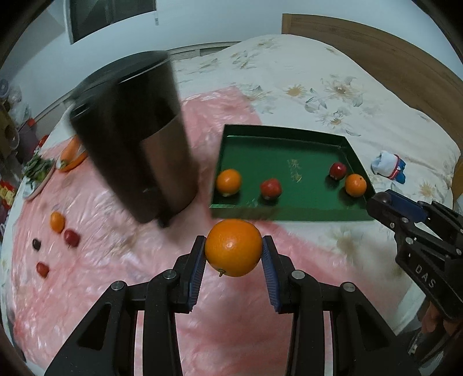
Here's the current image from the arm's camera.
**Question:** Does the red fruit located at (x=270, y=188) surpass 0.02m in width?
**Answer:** yep

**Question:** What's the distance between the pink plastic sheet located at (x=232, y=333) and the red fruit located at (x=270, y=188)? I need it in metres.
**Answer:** 0.206m

